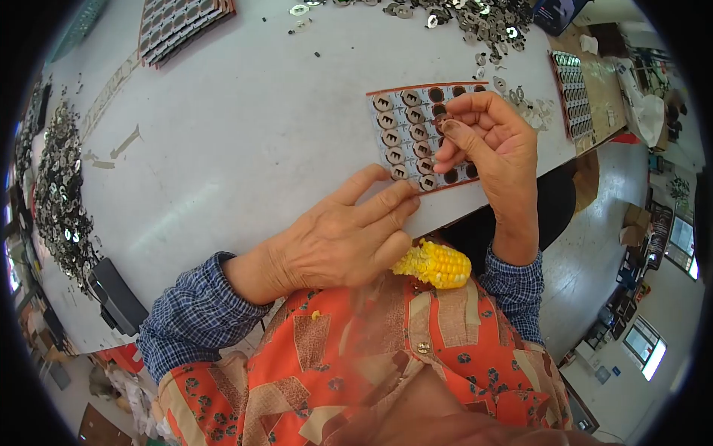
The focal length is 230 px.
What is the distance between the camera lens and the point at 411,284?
0.27 meters

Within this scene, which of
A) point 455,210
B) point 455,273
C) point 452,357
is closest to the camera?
point 452,357

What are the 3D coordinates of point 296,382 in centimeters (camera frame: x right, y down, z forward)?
(-5.0, 13.4, 15.5)

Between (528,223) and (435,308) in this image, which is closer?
(528,223)

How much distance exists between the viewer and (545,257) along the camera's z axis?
1243mm

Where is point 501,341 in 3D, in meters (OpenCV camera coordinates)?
(0.150, 0.122, 0.181)

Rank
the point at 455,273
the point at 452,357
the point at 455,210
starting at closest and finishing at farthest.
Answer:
the point at 452,357, the point at 455,273, the point at 455,210

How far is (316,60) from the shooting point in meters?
0.18

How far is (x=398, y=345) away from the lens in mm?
191

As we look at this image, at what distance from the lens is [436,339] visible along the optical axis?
0.648 ft

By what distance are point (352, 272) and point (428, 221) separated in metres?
0.12

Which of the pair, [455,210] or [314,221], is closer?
[314,221]

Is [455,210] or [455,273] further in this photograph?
[455,210]

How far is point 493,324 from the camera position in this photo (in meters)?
0.20

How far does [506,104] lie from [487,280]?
0.24 meters

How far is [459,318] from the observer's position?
209 mm

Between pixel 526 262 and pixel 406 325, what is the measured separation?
158 millimetres

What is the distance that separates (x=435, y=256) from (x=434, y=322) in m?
0.07

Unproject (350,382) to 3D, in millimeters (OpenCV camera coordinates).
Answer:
(-5, 130, 156)

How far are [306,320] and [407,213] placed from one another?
0.15 meters

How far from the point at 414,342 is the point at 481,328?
0.07 metres

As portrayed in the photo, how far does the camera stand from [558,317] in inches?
63.63

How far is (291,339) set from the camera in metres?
0.20
